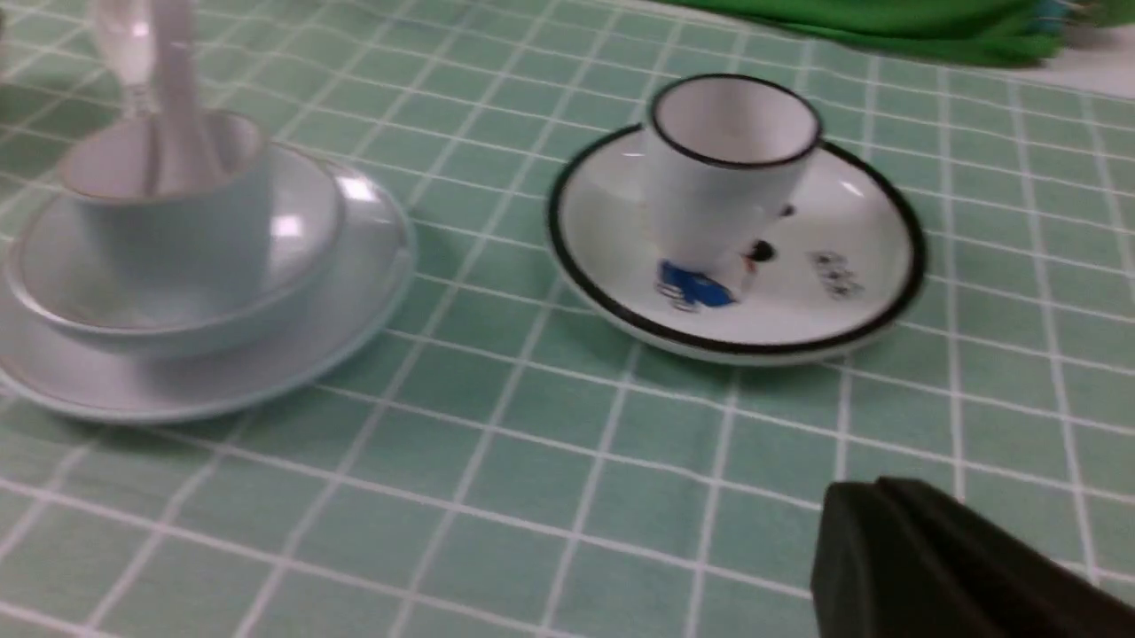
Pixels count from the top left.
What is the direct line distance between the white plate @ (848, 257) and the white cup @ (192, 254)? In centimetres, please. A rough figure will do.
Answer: 31
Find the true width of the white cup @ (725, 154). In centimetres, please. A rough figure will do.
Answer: 7
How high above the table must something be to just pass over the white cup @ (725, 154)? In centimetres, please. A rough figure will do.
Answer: 9
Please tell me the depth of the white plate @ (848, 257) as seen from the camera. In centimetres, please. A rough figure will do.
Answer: 42
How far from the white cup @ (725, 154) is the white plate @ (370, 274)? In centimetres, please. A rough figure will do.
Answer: 18
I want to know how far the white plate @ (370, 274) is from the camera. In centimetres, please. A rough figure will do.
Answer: 38
